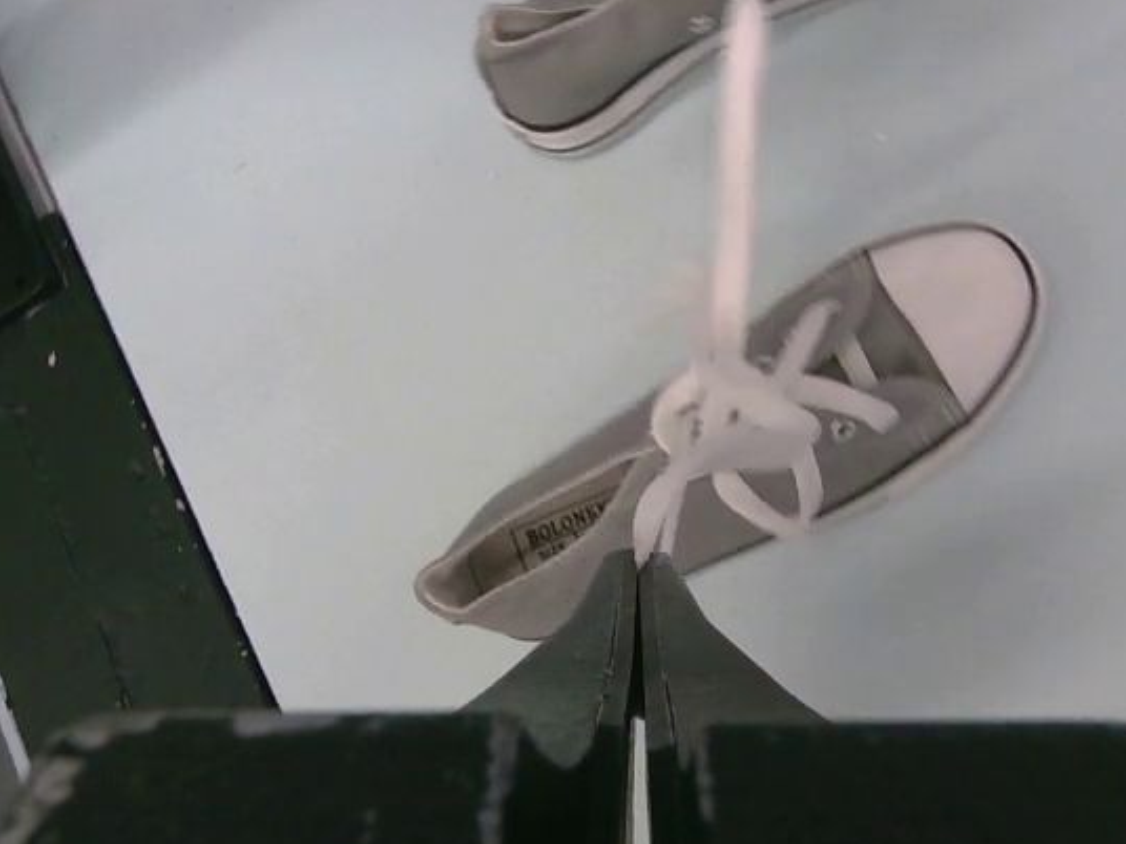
Looking at the picture, what's the actual width of the white toe cap?
49 mm
